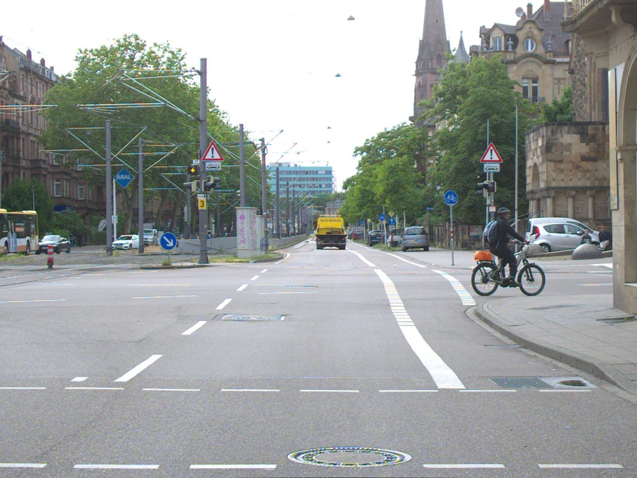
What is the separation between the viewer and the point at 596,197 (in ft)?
236

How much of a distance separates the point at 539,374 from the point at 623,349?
218cm

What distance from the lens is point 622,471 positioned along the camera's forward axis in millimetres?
8220

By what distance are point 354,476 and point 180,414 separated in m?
3.00

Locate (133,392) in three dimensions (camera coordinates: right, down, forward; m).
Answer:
(-1.63, 1.33, 12.01)

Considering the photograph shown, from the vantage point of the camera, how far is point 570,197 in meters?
72.1

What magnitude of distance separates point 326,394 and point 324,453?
3200 mm

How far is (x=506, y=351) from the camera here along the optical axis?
16873mm

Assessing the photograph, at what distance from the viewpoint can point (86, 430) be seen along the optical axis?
980 centimetres

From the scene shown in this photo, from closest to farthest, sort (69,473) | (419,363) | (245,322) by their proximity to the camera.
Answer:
(69,473), (419,363), (245,322)

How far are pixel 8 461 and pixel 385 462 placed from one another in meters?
2.34

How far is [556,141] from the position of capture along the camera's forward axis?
7173 cm

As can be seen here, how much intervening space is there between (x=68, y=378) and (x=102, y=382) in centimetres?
69

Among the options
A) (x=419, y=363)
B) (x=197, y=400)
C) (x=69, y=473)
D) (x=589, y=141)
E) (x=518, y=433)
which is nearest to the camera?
(x=69, y=473)

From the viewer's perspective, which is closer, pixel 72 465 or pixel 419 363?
pixel 72 465

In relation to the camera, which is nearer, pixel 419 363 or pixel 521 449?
pixel 521 449

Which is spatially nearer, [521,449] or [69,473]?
[69,473]

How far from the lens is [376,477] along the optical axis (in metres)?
7.93

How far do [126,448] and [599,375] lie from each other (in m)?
6.38

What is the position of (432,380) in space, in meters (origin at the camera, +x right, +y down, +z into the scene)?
(1.10, 1.37, 13.24)

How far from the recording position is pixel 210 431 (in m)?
9.80

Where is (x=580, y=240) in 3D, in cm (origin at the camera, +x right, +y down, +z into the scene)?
(1229, 8, 6374)

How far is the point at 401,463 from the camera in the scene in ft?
28.1
